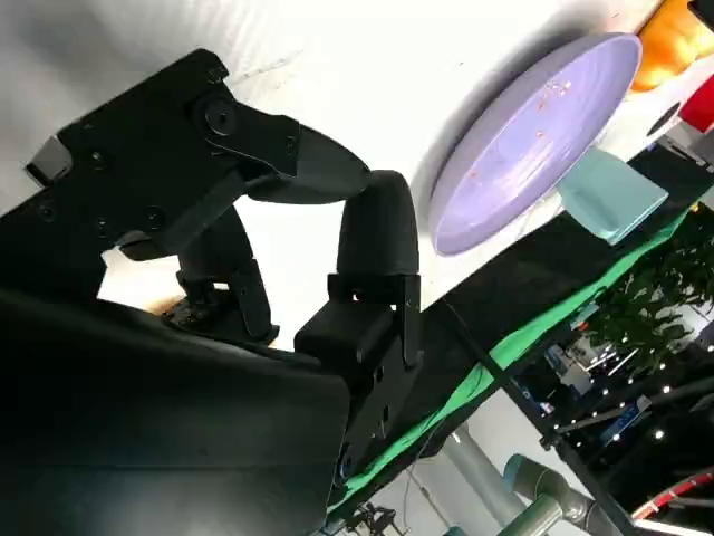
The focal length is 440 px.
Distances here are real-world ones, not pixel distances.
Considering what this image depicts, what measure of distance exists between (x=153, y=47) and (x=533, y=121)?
0.286 metres

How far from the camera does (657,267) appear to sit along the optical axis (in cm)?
365.1

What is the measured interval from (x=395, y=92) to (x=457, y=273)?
37.0cm

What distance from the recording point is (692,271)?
11.587ft

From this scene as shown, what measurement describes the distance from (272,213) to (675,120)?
770 millimetres

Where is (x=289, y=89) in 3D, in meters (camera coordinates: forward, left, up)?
(0.169, 0.026, 0.071)

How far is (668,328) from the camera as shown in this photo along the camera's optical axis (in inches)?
147.51

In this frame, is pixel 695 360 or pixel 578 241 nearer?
pixel 578 241

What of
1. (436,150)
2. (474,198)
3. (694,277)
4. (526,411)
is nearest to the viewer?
(436,150)

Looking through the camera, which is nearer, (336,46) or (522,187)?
(336,46)

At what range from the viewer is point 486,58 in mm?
236

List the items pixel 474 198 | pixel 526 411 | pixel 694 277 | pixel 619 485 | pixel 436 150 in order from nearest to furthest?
1. pixel 436 150
2. pixel 474 198
3. pixel 526 411
4. pixel 694 277
5. pixel 619 485

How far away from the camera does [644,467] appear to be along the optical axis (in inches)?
168.84

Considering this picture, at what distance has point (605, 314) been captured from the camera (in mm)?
3848

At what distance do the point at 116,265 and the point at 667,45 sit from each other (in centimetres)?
39.9

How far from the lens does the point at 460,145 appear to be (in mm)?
273

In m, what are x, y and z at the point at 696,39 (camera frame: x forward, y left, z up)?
(0.319, -0.249, 0.171)

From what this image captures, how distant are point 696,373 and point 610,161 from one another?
476.8 cm

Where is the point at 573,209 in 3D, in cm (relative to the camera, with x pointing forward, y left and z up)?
(49.1, -24.4, 7.1)

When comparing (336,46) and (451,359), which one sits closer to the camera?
(336,46)

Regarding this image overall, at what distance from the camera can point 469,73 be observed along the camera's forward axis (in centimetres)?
23.6

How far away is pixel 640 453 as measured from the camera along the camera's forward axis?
4.314 m

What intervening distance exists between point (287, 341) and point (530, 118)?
259 mm
